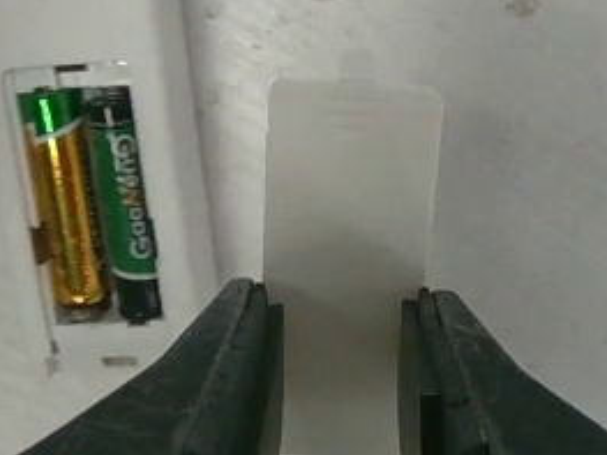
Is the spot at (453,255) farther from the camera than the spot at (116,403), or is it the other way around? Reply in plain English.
Of the spot at (453,255) and the spot at (116,403), the one with the larger depth is the spot at (453,255).
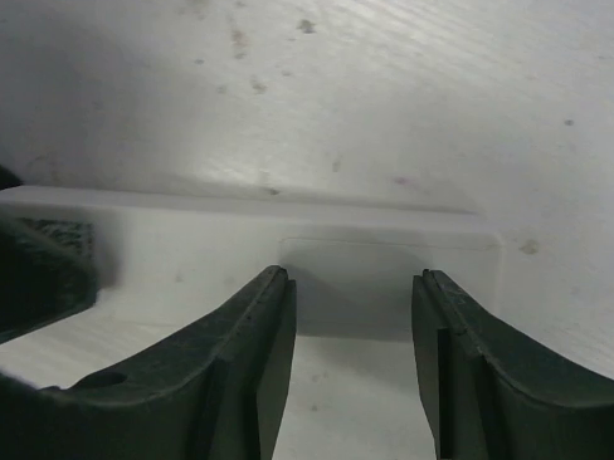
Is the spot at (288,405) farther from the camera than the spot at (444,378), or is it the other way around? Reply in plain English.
Of the spot at (288,405) and the spot at (444,378), the one with the larger depth is the spot at (288,405).
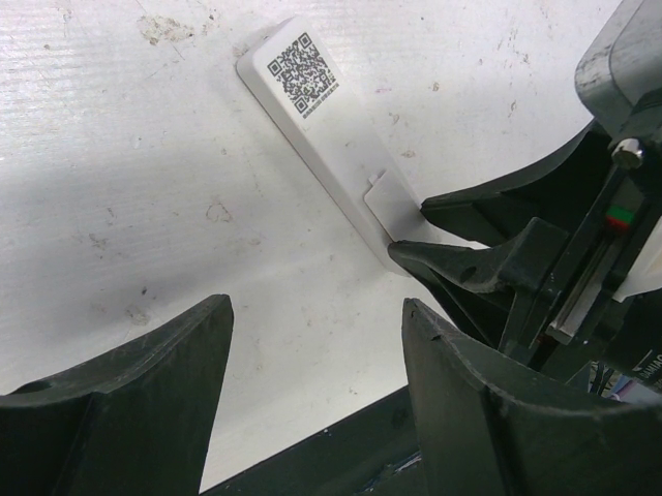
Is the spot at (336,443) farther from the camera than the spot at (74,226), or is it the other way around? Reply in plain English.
Of the spot at (336,443) and the spot at (74,226), the one with the larger depth is the spot at (336,443).
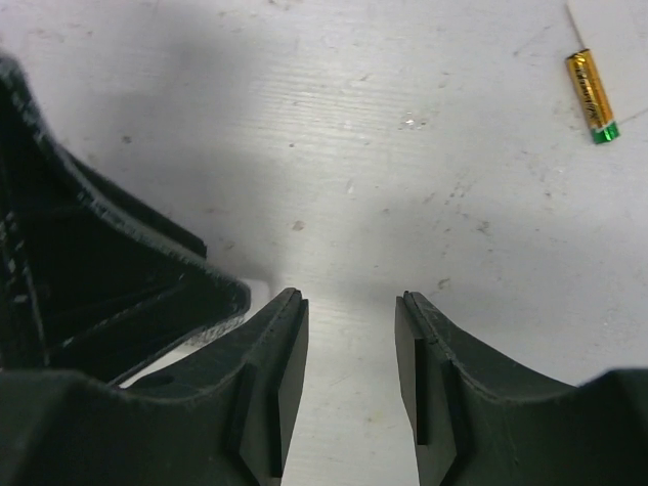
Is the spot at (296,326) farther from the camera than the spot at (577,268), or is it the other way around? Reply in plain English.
Of the spot at (296,326) and the spot at (577,268), the one with the larger depth is the spot at (577,268).
